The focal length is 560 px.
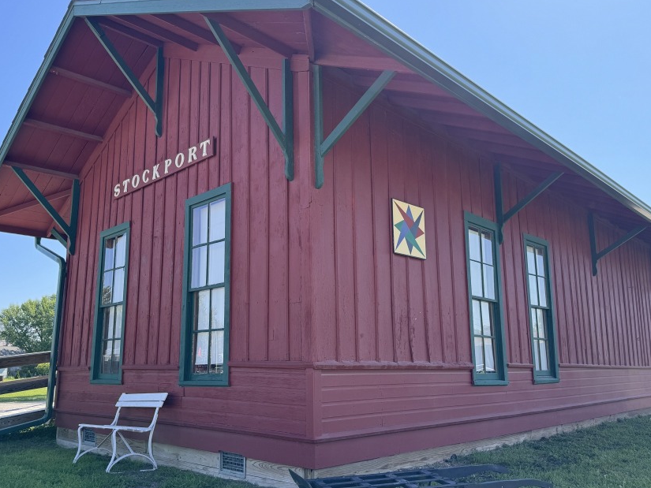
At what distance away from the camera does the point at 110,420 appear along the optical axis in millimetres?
7349

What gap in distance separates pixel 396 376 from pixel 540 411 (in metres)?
3.65

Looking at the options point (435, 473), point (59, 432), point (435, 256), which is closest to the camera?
point (435, 473)

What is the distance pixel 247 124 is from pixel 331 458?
355cm

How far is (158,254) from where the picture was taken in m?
7.08

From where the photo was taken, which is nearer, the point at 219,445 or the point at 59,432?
the point at 219,445

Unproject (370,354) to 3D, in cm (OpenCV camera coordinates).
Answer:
(44, 109, 547)

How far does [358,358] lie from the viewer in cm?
532

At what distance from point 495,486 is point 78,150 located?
25.8 ft

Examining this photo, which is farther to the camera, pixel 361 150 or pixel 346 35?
pixel 361 150

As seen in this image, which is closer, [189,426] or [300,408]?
[300,408]

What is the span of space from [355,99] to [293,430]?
11.7 feet

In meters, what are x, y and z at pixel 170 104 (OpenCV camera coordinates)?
(-2.09, -1.88, 7.49)

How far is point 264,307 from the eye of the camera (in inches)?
213

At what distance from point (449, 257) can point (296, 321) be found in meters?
2.74

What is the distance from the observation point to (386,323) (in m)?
5.77

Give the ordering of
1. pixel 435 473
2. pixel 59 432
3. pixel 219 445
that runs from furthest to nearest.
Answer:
pixel 59 432, pixel 219 445, pixel 435 473

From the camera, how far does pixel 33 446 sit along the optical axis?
311 inches

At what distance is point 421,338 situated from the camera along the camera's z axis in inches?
246

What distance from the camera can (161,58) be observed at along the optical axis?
7.73 meters

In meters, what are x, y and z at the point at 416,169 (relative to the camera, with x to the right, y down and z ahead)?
(1.10, -0.90, 6.84)

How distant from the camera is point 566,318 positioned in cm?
952

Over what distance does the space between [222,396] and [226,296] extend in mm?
1027
